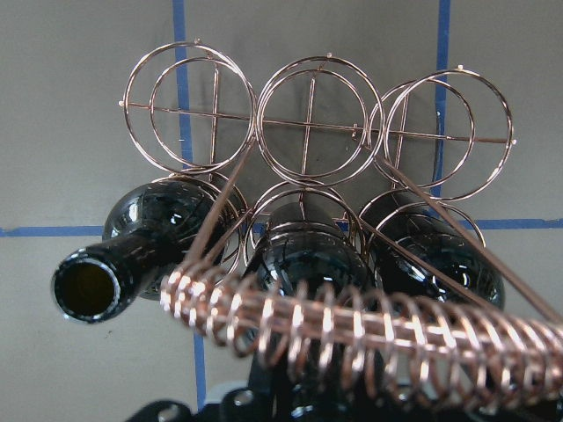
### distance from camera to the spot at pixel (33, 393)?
Roughly 44.1 cm.

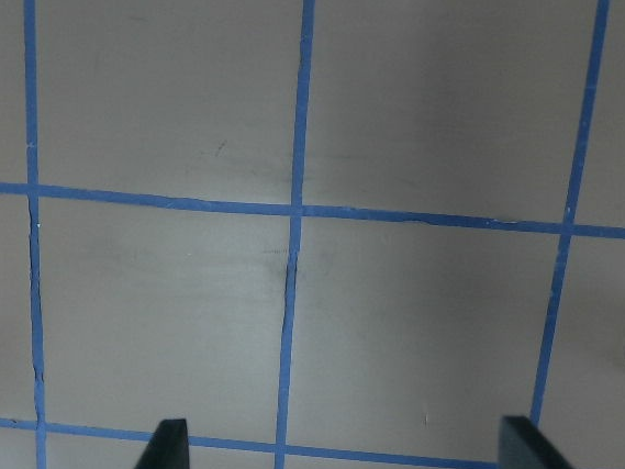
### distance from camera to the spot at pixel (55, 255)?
Roughly 47.0 cm.

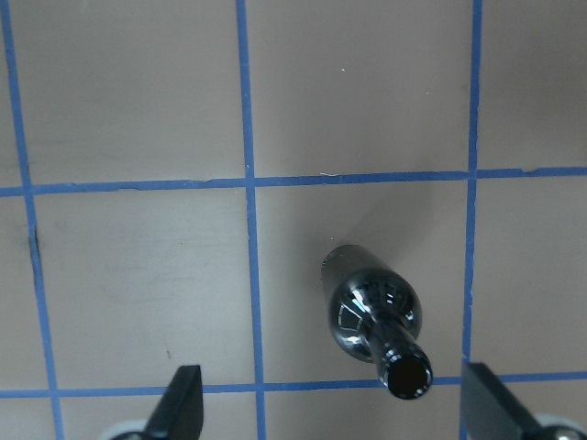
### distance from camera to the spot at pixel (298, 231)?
Roughly 46.8 cm.

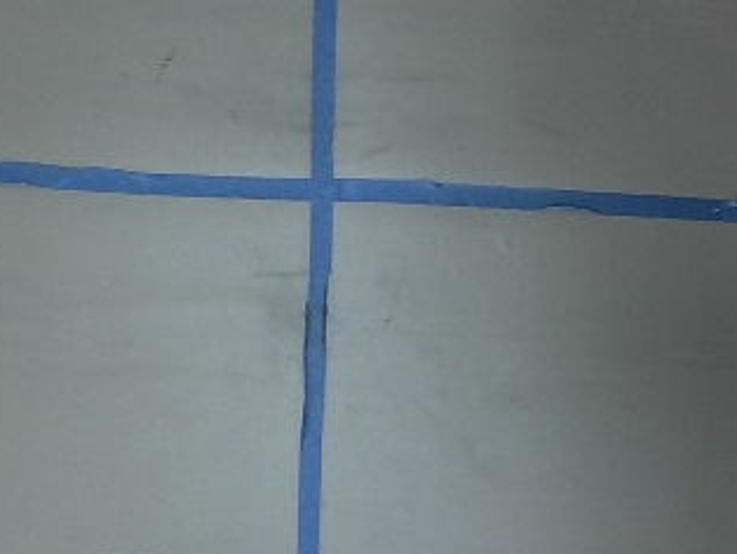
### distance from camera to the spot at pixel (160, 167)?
Roughly 47.9 cm.

